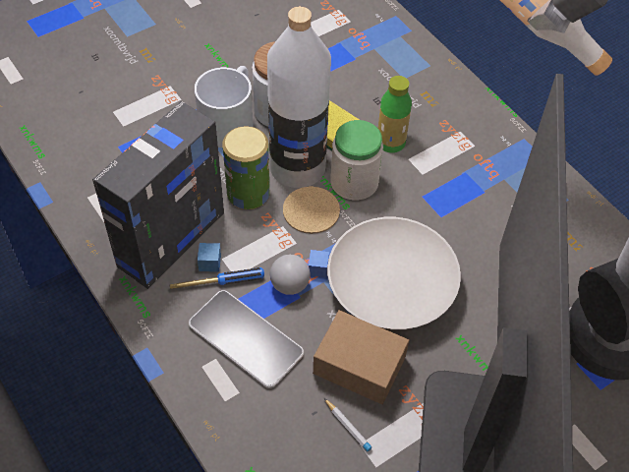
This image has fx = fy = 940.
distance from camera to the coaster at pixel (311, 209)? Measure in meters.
Around 1.42 meters
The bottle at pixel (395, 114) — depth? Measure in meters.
Around 1.42 meters
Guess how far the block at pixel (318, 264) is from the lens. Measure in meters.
Around 1.34 meters
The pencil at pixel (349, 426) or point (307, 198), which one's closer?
The pencil at pixel (349, 426)
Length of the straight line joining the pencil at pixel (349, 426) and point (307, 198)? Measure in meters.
Around 0.38 meters
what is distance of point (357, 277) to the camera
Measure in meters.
Around 1.35 meters
